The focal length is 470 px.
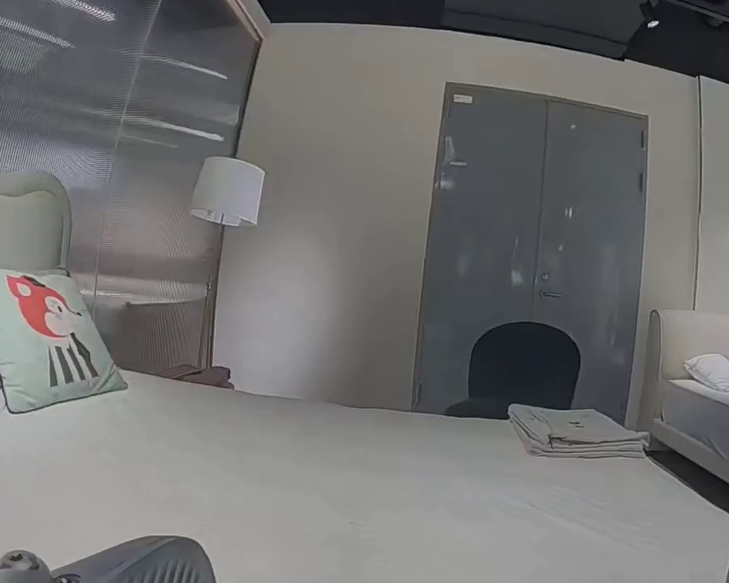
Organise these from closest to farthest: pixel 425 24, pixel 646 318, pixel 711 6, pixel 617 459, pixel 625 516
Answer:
pixel 625 516 < pixel 617 459 < pixel 711 6 < pixel 646 318 < pixel 425 24

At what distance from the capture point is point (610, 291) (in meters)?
2.738

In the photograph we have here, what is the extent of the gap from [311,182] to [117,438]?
2.407 metres

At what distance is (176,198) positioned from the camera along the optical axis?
2.526 metres

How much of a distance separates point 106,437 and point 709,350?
122.55 inches

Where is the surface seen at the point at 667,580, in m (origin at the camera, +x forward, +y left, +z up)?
(0.419, -0.359, -0.369)

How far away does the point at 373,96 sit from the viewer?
118.81 inches

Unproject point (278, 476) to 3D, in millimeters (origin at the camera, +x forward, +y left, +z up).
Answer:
(784, 164, -320)

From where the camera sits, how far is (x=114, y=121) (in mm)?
1880

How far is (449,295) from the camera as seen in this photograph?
9.502 ft

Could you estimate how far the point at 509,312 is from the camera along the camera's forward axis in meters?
2.841

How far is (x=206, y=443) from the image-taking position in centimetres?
91.4

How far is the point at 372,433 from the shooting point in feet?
3.601

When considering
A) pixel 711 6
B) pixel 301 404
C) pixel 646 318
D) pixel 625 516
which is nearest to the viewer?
pixel 625 516

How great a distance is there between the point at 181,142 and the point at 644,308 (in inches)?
120.28

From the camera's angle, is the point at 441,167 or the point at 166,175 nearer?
the point at 166,175

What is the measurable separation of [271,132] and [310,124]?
276 millimetres

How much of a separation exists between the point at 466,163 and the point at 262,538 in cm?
273.5

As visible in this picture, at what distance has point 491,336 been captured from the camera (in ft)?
6.739

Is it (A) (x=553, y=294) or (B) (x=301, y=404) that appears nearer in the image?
(B) (x=301, y=404)

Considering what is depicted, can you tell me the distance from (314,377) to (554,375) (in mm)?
1614

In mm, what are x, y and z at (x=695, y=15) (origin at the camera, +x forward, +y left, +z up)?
(2689, -2516, 2345)

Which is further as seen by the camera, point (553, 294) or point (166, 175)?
point (553, 294)
